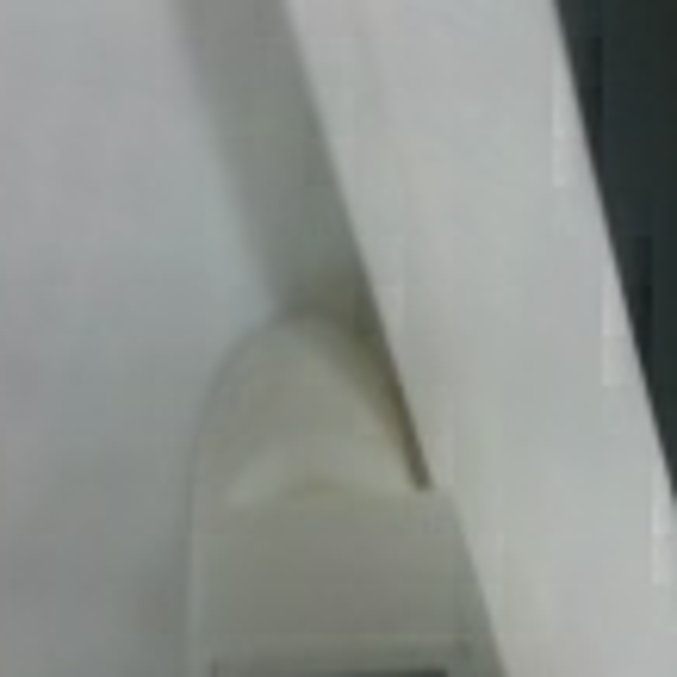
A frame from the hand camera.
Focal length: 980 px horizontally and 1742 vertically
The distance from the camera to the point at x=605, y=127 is 14.9 centimetres.
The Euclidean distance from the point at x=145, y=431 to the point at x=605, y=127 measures 7.4 centimetres.
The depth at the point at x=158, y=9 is 13.6 centimetres.
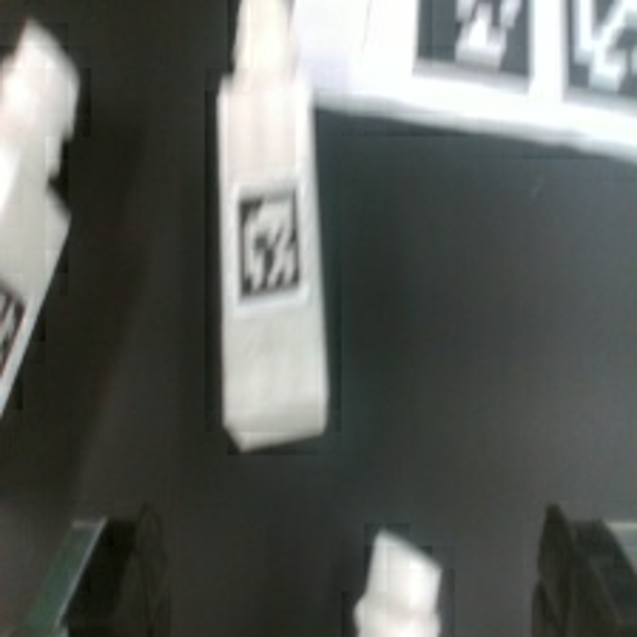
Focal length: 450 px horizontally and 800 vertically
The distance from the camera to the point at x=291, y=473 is 16.1 centimetres.
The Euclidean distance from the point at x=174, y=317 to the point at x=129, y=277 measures 2.1 centimetres.
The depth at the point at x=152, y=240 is 17.9 centimetres.
